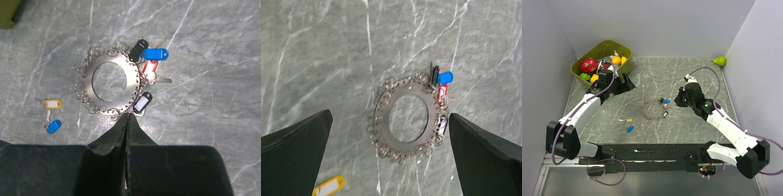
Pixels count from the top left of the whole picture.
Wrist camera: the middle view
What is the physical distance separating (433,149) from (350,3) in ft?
0.973

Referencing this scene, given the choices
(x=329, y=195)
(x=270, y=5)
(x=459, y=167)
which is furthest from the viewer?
(x=329, y=195)

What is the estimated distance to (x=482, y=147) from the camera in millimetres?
89

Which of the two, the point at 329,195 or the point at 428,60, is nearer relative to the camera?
the point at 329,195

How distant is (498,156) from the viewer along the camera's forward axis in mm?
75

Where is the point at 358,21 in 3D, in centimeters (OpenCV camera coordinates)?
(-4.9, -11.3, 30.8)

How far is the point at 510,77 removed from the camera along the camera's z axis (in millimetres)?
544

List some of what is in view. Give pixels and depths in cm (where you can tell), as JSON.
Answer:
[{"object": "keyring", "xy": [409, 145]}, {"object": "loose yellow-tagged key", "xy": [327, 188], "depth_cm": 30.1}]

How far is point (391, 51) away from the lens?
0.344 m

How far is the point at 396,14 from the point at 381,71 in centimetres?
9.9

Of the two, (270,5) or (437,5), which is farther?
(437,5)

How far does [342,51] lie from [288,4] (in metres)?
0.087

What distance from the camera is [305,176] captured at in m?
0.113

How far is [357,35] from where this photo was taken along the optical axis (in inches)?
12.18

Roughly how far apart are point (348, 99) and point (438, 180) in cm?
25.6

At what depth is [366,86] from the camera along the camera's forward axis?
0.324 metres

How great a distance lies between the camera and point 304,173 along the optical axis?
112 mm

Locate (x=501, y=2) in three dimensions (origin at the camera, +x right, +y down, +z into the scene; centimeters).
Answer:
(27.1, -23.7, 49.7)
